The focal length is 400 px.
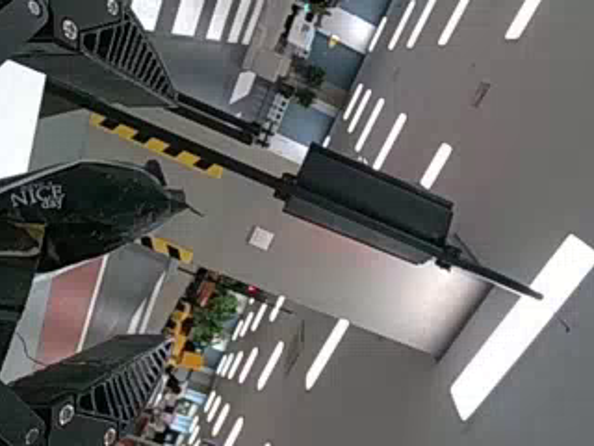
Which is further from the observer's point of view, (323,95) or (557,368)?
(323,95)

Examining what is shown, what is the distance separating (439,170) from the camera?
4.128 meters

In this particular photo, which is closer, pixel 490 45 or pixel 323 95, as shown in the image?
pixel 490 45

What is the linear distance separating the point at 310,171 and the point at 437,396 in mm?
1970

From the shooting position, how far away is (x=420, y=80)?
6079 mm

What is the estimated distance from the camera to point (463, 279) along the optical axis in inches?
100.19

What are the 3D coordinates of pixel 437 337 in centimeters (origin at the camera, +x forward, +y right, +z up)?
(270.8, 96.4, -78.6)

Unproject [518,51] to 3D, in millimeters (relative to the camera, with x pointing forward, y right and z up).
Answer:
(3444, 1981, 1537)

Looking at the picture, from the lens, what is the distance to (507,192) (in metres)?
2.830

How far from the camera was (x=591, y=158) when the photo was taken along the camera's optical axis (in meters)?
2.182

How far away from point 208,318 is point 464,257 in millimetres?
7162

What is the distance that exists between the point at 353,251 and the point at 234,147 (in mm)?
966

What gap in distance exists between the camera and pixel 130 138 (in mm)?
2226

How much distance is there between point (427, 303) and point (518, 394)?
0.747 meters

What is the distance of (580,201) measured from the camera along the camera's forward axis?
2141 millimetres

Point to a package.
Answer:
[101,199]

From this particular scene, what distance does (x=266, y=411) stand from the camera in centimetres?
685.5

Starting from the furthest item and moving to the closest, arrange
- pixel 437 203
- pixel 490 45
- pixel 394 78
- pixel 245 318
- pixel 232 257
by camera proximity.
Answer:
pixel 245 318
pixel 394 78
pixel 490 45
pixel 232 257
pixel 437 203
